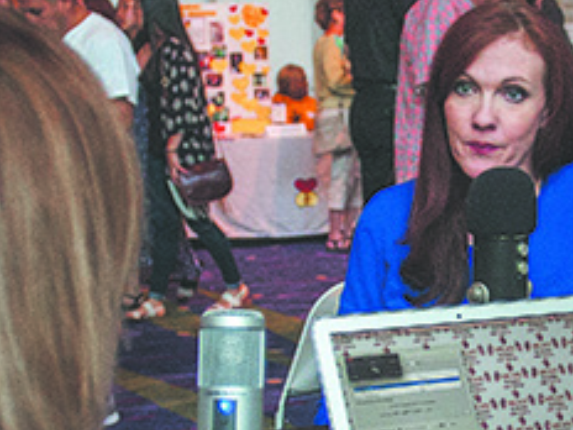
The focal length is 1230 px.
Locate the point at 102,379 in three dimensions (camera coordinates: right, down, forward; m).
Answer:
(-0.11, 0.10, 0.78)

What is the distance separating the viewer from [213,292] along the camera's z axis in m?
6.76

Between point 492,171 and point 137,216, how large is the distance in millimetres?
836

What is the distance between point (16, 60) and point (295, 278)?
6.48 meters

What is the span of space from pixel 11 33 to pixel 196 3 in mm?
9770

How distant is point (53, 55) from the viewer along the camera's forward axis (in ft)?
2.57

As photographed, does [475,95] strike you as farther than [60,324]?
Yes

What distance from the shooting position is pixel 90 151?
0.76 metres

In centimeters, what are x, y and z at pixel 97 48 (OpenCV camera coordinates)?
(-77, -69, 526)

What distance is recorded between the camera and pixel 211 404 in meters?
1.02

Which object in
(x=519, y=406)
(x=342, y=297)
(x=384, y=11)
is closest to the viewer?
(x=519, y=406)

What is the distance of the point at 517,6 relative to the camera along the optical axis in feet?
7.67

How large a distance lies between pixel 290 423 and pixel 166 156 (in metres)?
3.93

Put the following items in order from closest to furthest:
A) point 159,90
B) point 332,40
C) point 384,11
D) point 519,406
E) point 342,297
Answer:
point 519,406, point 342,297, point 384,11, point 159,90, point 332,40

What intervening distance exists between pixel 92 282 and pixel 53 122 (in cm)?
10

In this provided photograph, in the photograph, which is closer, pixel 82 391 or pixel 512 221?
pixel 82 391

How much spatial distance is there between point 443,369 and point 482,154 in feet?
2.87

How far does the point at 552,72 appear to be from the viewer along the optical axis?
230 cm

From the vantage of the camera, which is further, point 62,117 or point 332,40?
point 332,40

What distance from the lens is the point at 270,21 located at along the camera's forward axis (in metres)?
10.6

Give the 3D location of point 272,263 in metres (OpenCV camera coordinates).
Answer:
(-0.08, 0.31, 7.90)

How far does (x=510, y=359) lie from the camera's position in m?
1.51

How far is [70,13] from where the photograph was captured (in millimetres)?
5392
